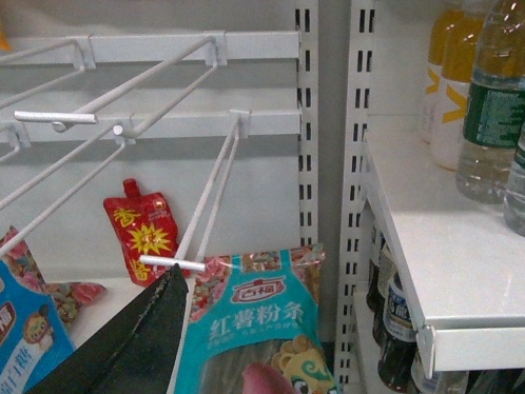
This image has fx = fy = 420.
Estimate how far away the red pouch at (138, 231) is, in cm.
61.9
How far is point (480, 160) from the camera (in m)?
0.400
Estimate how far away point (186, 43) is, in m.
0.481
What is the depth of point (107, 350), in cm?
7.1
